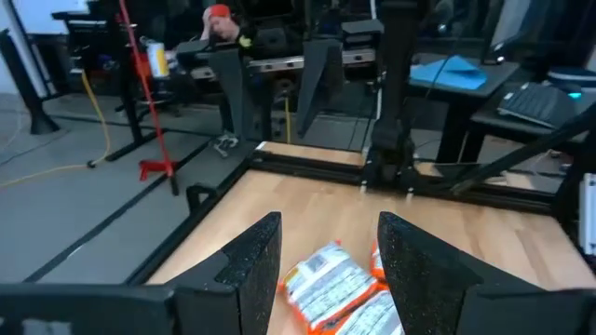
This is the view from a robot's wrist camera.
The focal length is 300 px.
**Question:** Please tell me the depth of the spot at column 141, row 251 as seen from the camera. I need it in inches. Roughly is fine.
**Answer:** It's roughly 67 inches from the lens.

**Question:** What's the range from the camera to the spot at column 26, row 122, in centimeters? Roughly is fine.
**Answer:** Estimated at 332 centimeters.

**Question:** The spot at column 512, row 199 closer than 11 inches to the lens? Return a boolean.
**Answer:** false

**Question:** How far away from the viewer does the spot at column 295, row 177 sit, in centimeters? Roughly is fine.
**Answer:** I'd say 78 centimeters.

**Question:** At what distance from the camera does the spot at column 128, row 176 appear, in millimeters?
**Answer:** I'd say 2418 millimeters.

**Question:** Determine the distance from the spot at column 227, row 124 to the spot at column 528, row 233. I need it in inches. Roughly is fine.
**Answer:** Approximately 95 inches.

